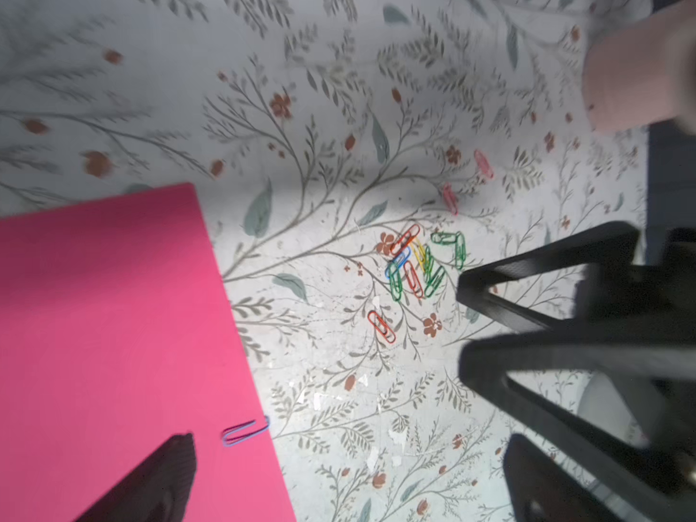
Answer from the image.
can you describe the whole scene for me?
a bright pink sheet lies on a pale surface patterned with leafy branches and small reddish flowers. a blue paperclip sits near the edge of the sheet, and more paperclips in red, green, blue, yellow and pink are scattered on the patterned surface. dark gripper parts reach in from the right, with a blurry pale pink object in the top right corner.
Out of the blue paperclip located at [245, 430] and pixel [564, 123], which is closer in?
blue paperclip located at [245, 430]
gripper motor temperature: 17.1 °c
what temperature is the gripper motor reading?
the gripper motor is at 17.1 °c.
Report the depth value at pixel [168, 124]. Answer in cm.
16.2
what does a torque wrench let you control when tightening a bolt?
how much torque is applied
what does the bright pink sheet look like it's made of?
paper or thin card
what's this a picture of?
a robot gripper's view of colourful paperclips and a pink sheet on a floral surface.
does the camera sit more than 6 centimetres from pixel [667, 435]
True or false?
true
